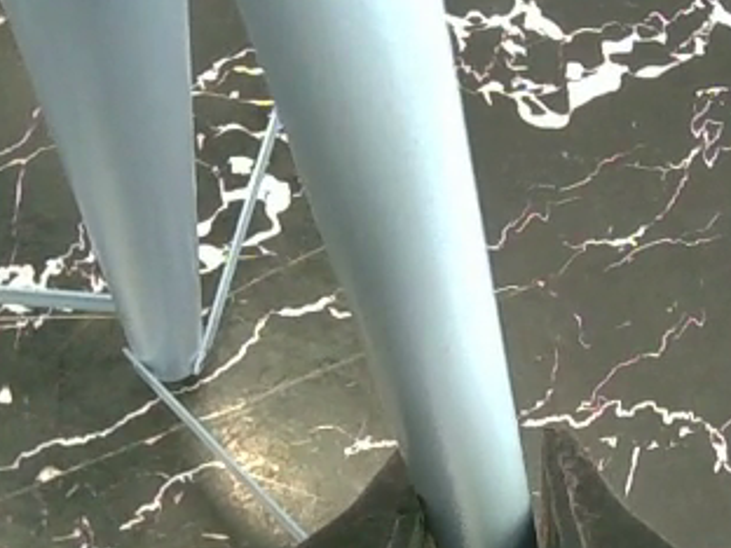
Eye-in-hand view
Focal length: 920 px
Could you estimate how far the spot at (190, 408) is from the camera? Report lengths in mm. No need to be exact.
Roughly 296 mm.
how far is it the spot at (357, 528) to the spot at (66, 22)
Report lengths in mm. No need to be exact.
~67 mm
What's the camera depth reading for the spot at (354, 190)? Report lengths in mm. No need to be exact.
The depth is 81 mm.
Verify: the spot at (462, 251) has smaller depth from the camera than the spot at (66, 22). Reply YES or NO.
YES
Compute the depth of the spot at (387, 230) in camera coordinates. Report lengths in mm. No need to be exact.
83 mm, roughly.
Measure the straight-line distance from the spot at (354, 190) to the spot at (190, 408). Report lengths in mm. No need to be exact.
Around 227 mm, point to point.
